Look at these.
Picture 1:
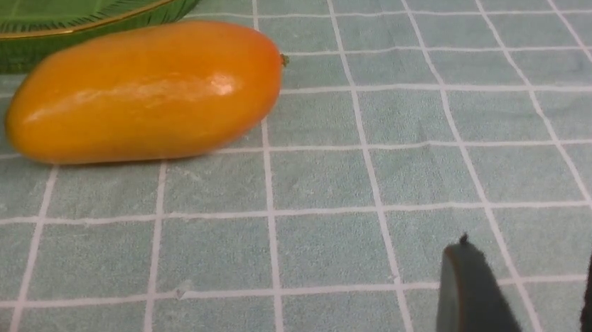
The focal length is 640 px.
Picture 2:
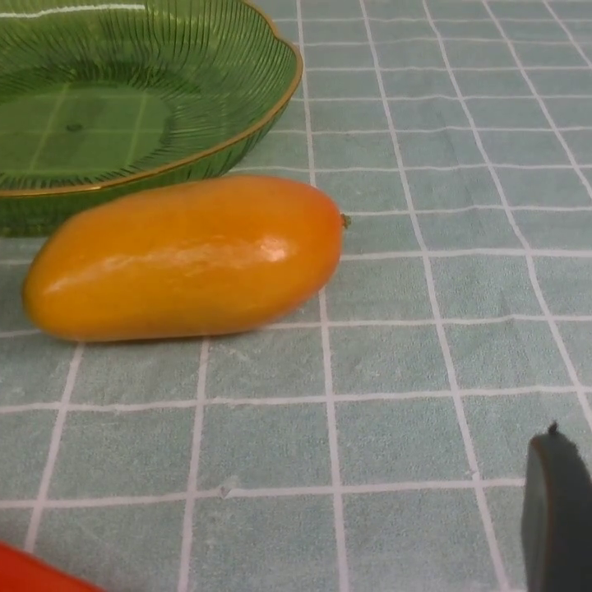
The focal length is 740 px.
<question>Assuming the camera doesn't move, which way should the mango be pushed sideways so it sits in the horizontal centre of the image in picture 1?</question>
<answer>Right.</answer>
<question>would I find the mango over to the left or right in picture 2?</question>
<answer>Left.</answer>
